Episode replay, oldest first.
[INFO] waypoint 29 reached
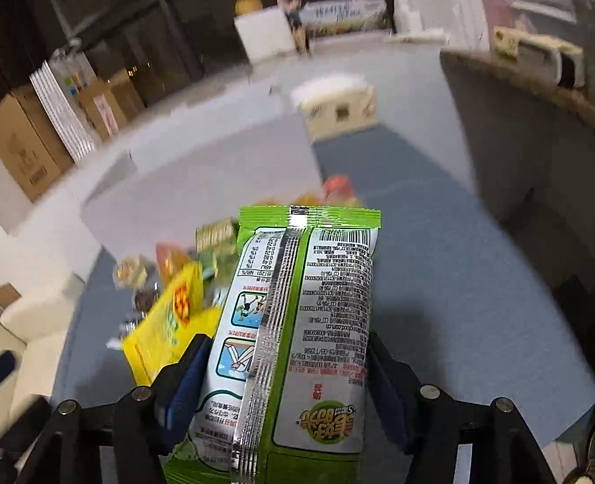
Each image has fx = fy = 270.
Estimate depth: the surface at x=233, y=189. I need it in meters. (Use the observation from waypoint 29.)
The camera is separated from the surface at x=233, y=189 by 0.284 metres.
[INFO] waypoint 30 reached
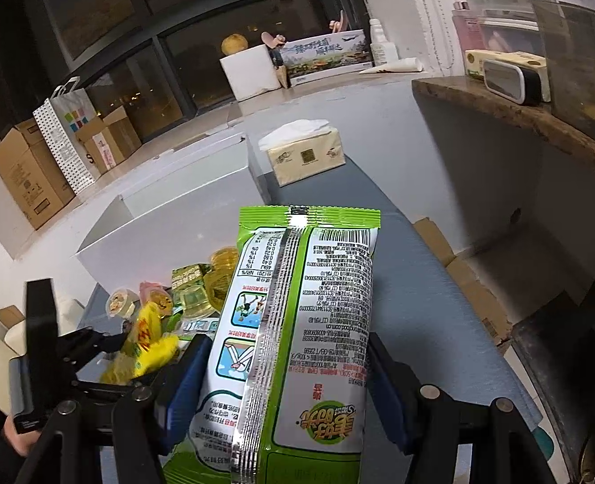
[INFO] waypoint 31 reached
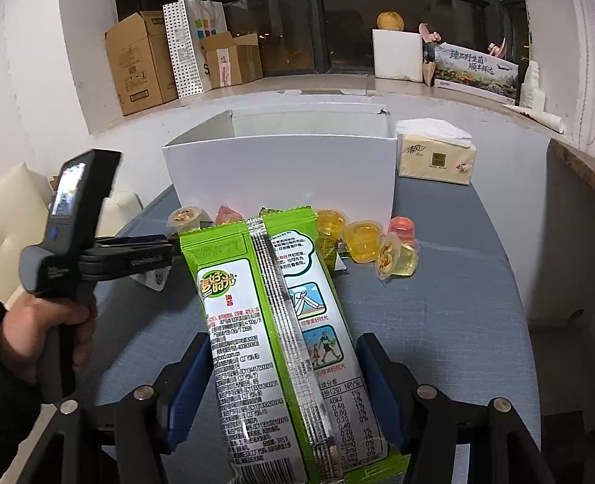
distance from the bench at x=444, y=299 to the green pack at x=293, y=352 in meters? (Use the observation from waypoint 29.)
The distance of the bench at x=444, y=299 from the green pack at x=293, y=352 is about 0.161 metres.
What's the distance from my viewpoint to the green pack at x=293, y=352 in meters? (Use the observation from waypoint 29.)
From where the picture was taken, the green pack at x=293, y=352 is about 0.094 metres away.
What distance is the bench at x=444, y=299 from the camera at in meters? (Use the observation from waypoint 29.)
The bench at x=444, y=299 has a depth from the camera of 0.198 metres.
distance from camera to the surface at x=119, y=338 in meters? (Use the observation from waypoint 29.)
The scene depth at the surface at x=119, y=338 is 0.241 metres.
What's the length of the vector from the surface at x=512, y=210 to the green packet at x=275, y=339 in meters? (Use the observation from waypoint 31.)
The distance of the surface at x=512, y=210 from the green packet at x=275, y=339 is about 0.733 metres.
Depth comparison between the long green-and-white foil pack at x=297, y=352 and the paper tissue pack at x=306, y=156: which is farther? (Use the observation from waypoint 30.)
Between the long green-and-white foil pack at x=297, y=352 and the paper tissue pack at x=306, y=156, the one lying at greater depth is the paper tissue pack.
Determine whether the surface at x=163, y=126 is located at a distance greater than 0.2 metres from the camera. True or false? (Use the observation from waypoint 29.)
true
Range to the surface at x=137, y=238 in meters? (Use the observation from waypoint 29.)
Along the camera's viewing axis, the surface at x=137, y=238 is 0.296 metres out.
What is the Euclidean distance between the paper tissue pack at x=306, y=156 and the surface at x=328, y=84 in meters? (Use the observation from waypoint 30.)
The surface at x=328, y=84 lies at a distance from the paper tissue pack at x=306, y=156 of about 0.311 metres.
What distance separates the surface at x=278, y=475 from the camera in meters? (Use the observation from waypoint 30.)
The distance from the camera to the surface at x=278, y=475 is 0.066 metres.
